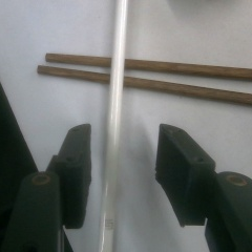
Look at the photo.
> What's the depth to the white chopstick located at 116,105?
12.2 cm
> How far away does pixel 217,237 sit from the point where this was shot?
6.5 cm
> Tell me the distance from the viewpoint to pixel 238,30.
12.8 cm
